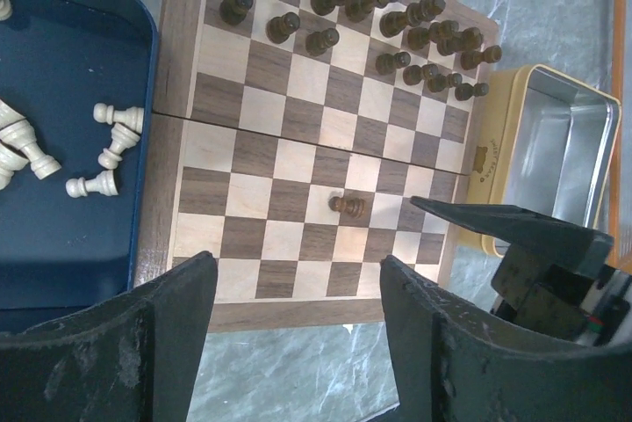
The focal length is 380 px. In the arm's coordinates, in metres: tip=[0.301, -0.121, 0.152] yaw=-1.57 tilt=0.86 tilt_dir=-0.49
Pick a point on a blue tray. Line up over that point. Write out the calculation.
Blue tray: pixel (38, 250)
Going straight down, the gripper lands at: (217, 213)
Error right in the image ≈ -0.105 m
Error up in the image ≈ -0.020 m
Image right, in the arm's axes = (cos(yaw), sin(yaw)) = (cos(-1.57), sin(-1.57)) = (0.001, -1.000)
Image up, in the arm's axes = (-sin(yaw), cos(yaw)) = (1.000, 0.001)
Move = error right · image right + error up · image up = -0.105 · (0.001, -1.000) + (-0.020) · (1.000, 0.001) = (-0.020, 0.105) m
Target = tip + move = (0.301, -0.121) + (-0.020, 0.105) = (0.281, -0.016) m
Length of the move = √((-0.020)² + 0.105²) = 0.107 m
Lined up before the move (within 0.02 m)? 0.107 ≥ 0.02, so no
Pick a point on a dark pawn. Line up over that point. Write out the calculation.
Dark pawn: pixel (322, 40)
Going straight down, the gripper lands at: (217, 213)
Error right in the image ≈ 0.068 m
Error up in the image ≈ 0.115 m
Image right, in the arm's axes = (cos(yaw), sin(yaw)) = (cos(-1.57), sin(-1.57)) = (0.001, -1.000)
Image up, in the arm's axes = (-sin(yaw), cos(yaw)) = (1.000, 0.001)
Move = error right · image right + error up · image up = 0.068 · (0.001, -1.000) + 0.115 · (1.000, 0.001) = (0.115, -0.068) m
Target = tip + move = (0.301, -0.121) + (0.115, -0.068) = (0.416, -0.189) m
Length of the move = √(0.115² + (-0.068)²) = 0.134 m
Lined up before the move (within 0.02 m)? 0.134 ≥ 0.02, so no
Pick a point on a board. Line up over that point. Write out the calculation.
Board: pixel (273, 91)
Going straight down, the gripper lands at: (217, 213)
Error right in the image ≈ 0.040 m
Error up in the image ≈ 0.081 m
Image right, in the arm's axes = (cos(yaw), sin(yaw)) = (cos(-1.57), sin(-1.57)) = (0.001, -1.000)
Image up, in the arm's axes = (-sin(yaw), cos(yaw)) = (1.000, 0.001)
Move = error right · image right + error up · image up = 0.040 · (0.001, -1.000) + 0.081 · (1.000, 0.001) = (0.081, -0.040) m
Target = tip + move = (0.301, -0.121) + (0.081, -0.040) = (0.382, -0.161) m
Length of the move = √(0.081² + (-0.040)²) = 0.090 m
Lined up before the move (within 0.02 m)? 0.090 ≥ 0.02, so no
